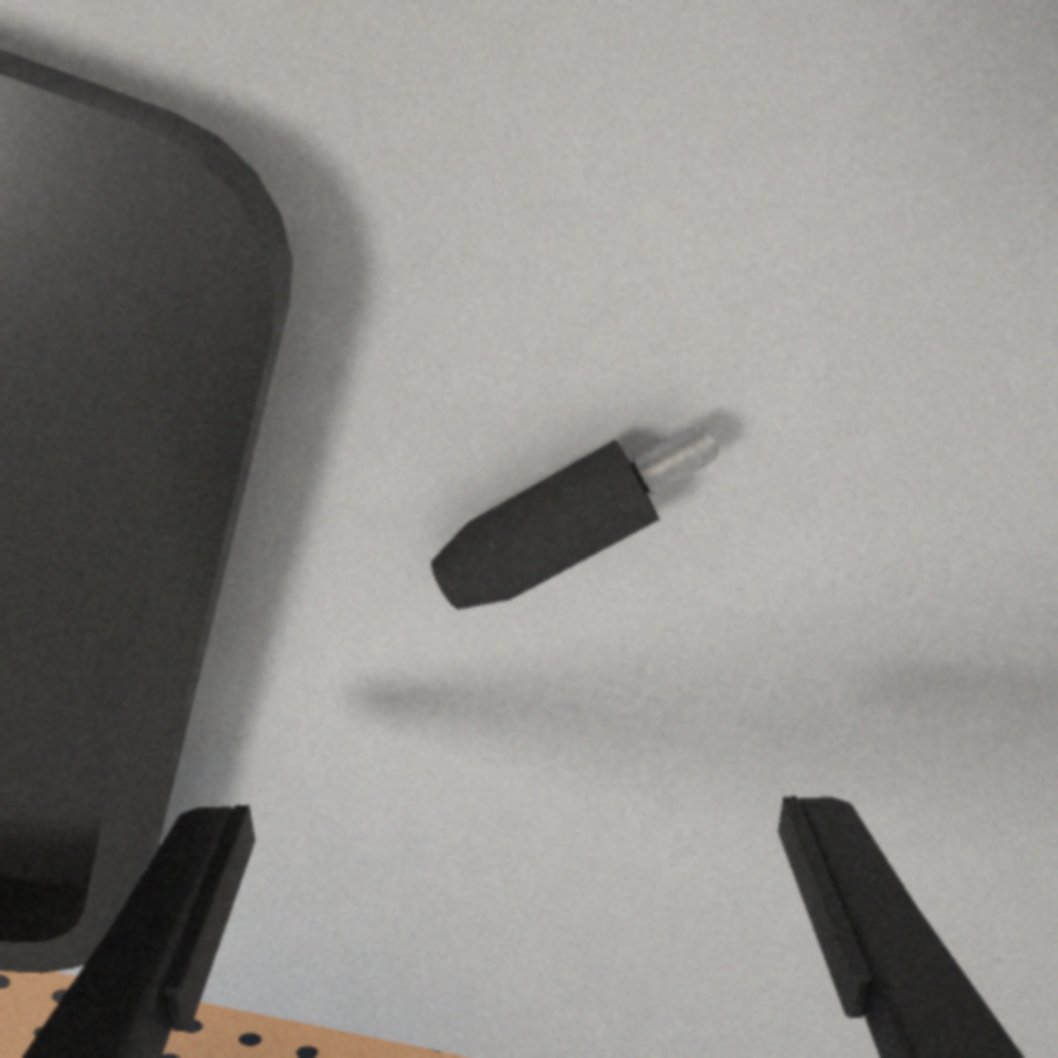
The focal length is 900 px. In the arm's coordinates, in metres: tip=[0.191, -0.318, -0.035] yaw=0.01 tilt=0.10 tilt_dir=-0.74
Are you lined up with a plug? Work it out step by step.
Plug: at (563, 520)
Spot straight below the gripper: (503, 673)
Error right in the image ≈ 0.007 m
Error up in the image ≈ 0.033 m
Image right, in the arm's axes = (cos(yaw), sin(yaw)) = (cos(0.01), sin(0.01)) = (1.000, 0.010)
Image up, in the arm's axes = (-sin(yaw), cos(yaw)) = (-0.010, 1.000)
Move = error right × image right + error up × image up = 0.007 × (1.000, 0.010) + 0.033 × (-0.010, 1.000) = (0.007, 0.033) m
Goal = tip + move = (0.191, -0.318) + (0.007, 0.033) = (0.198, -0.285) m
Length of the move = √(0.007² + 0.033²) = 0.034 m
Lined up (within 0.02 m)? 0.034 ≥ 0.02, so no
